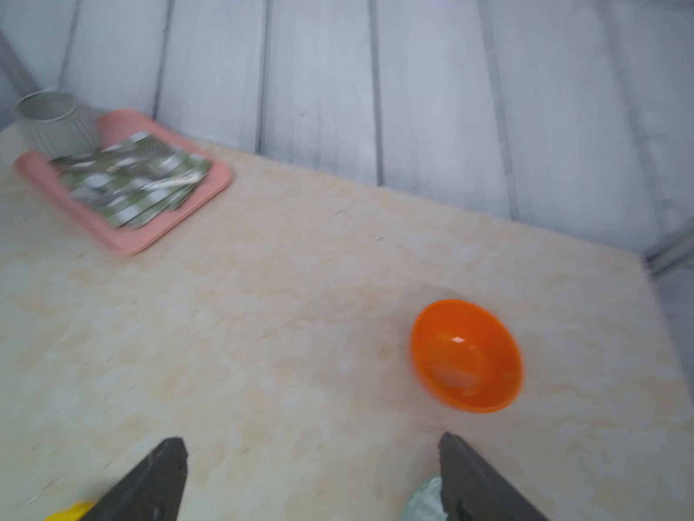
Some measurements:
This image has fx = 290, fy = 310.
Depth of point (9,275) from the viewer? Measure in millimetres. 323
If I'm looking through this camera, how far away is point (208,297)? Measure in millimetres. 344
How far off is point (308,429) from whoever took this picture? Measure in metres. 0.284
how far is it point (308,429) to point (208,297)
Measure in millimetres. 186
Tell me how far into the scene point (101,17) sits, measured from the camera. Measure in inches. 18.9
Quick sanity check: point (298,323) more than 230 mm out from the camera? yes
